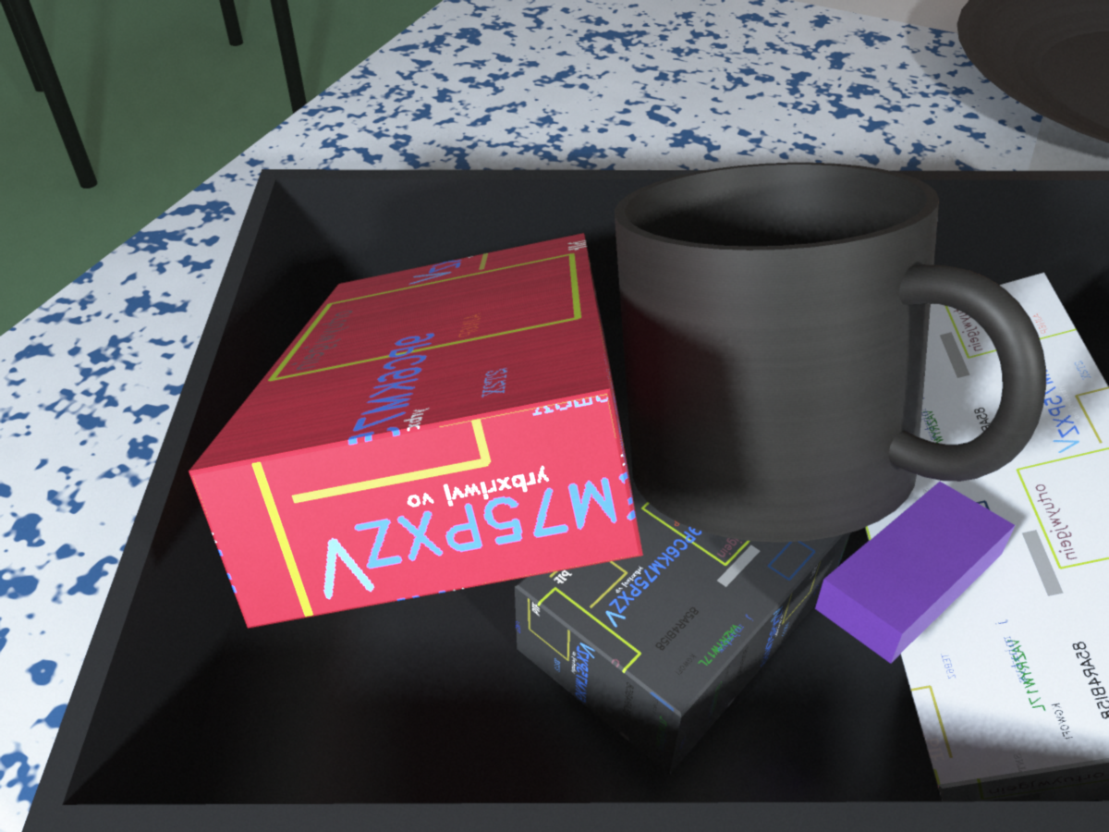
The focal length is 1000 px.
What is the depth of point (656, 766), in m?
0.298
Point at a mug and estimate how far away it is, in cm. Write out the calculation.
Pixel: (798, 348)
Edges: (624, 363), (1037, 334)
Span in the image = sqrt((1037 - 624)^2 + (363 - 334)^2) = 414 px
Physical span ≈ 10.8 cm
Distance = focal length * physical span / span in the image = 1000 * 10.8 / 414 = 26.1 cm
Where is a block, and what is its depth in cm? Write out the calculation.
Pixel: (913, 569)
Edges: (880, 532), (950, 603)
Span in the image = sqrt((950 - 880)^2 + (603 - 532)^2) = 100 px
Physical span ≈ 2.6 cm
Distance = focal length * physical span / span in the image = 1000 * 2.6 / 100 = 26.0 cm
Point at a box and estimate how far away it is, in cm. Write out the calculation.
Pixel: (426, 441)
Edges: (189, 472), (614, 394)
Span in the image = sqrt((614 - 189)^2 + (472 - 394)^2) = 432 px
Physical span ≈ 9.1 cm
Distance = focal length * physical span / span in the image = 1000 * 9.1 / 432 = 21.1 cm
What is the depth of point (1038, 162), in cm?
54.0
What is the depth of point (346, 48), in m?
2.029
